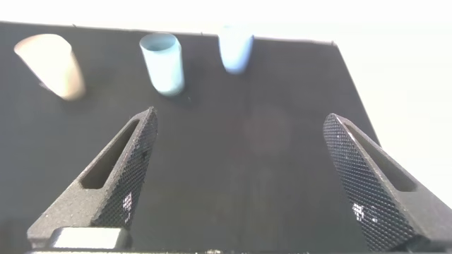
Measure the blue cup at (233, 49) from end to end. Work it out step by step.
True size ≈ 10.5 cm
Endpoints: (230, 72), (237, 26)
Size in pixels = √((237 - 230)² + (72 - 26)²) = 47 px
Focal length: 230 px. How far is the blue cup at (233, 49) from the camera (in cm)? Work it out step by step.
Depth = focal length · true size / size in pixels = 230 · 10.5 / 47 = 51.4 cm
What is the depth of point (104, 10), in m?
0.689
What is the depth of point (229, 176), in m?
0.381
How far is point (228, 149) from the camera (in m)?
0.417
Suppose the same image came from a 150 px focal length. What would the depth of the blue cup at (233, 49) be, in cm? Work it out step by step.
Depth = focal length · true size / size in pixels = 150 · 10.5 / 47 = 33.5 cm
